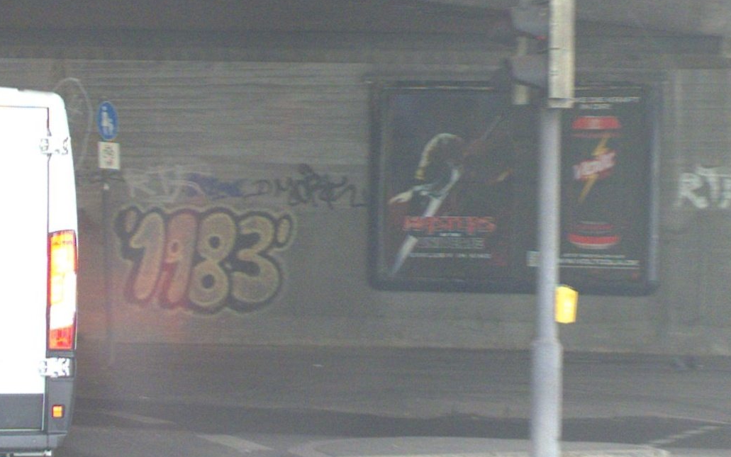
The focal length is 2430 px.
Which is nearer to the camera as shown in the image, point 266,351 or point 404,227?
point 266,351

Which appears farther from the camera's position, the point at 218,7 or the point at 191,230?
the point at 191,230

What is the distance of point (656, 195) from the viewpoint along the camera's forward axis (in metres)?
31.6

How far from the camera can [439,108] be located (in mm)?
32331

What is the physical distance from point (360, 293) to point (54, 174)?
68.4 ft

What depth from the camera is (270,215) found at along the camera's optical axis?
32875 mm

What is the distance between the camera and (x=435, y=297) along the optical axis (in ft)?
106

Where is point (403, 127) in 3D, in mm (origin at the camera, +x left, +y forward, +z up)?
(-510, 32364, 1343)

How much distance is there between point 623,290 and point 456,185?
262 centimetres

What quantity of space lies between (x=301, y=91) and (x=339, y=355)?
4.91 meters

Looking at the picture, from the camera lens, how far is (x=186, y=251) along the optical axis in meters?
33.1

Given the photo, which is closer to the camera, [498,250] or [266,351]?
[266,351]

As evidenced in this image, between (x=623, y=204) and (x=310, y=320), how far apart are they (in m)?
4.50

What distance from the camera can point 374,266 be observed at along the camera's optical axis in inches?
1281

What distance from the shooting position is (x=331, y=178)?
32.7 metres

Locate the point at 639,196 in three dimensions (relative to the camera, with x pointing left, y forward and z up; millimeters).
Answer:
(-3560, 31631, 416)

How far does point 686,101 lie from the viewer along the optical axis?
31.6 m

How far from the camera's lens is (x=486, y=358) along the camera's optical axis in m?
28.5

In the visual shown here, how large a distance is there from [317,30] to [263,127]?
1.53 meters

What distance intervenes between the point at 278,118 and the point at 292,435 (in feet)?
49.2

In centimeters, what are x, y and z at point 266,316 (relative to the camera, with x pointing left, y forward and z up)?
(134, 3291, -119)
